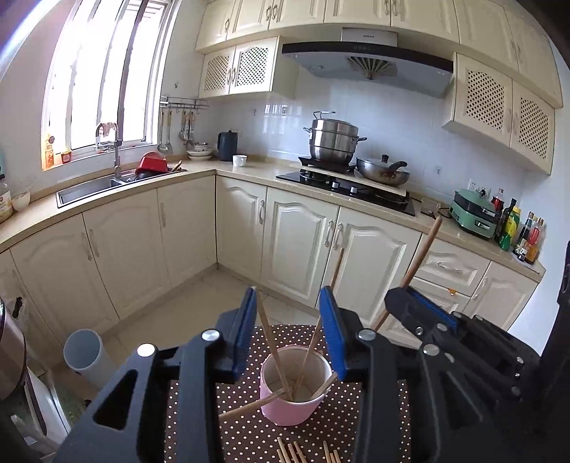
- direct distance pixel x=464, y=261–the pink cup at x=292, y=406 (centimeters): 100.3
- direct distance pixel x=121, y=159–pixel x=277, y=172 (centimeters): 112.3
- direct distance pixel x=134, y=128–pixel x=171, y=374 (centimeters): 182.9
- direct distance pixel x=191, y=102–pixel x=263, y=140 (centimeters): 72.6
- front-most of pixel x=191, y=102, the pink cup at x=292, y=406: pink cup at x=292, y=406
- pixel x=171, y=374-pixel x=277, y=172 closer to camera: pixel x=171, y=374
